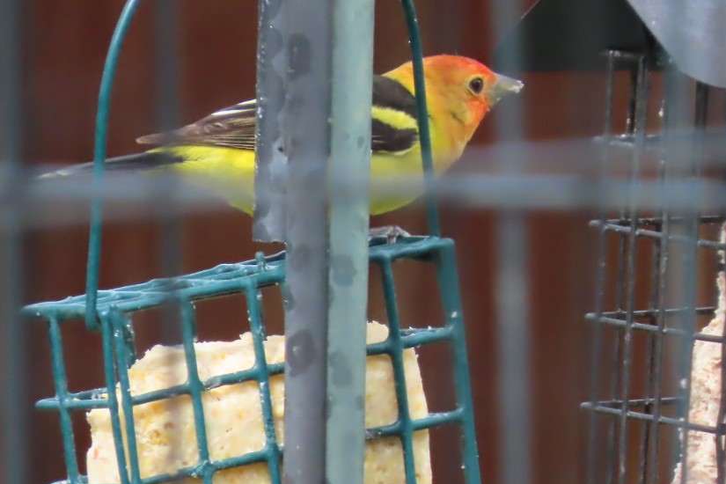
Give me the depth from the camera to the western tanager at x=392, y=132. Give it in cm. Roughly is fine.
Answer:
81 cm.
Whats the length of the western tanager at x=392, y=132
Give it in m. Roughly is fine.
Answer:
0.16 m.
